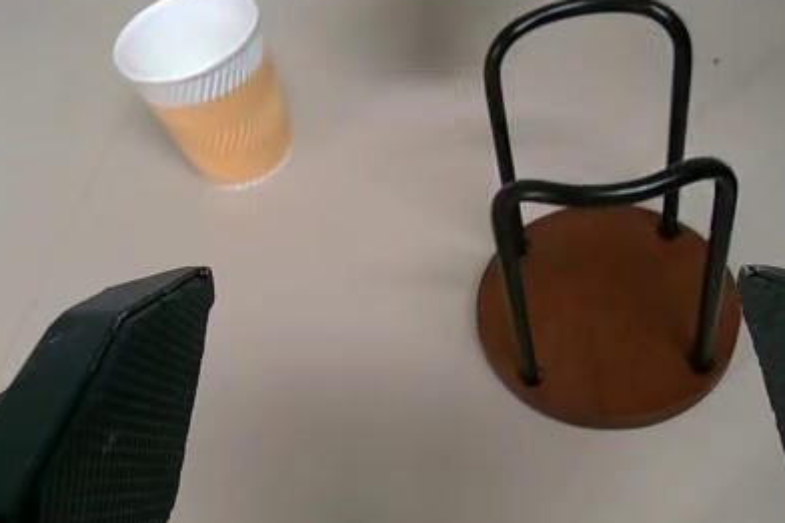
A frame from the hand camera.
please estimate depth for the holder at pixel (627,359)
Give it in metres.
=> 0.300m
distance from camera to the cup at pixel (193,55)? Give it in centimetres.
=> 39.1cm
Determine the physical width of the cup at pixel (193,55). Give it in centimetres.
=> 6.2cm
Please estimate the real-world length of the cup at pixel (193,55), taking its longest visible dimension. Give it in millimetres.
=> 100mm
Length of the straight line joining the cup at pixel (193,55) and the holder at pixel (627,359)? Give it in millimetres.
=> 249mm
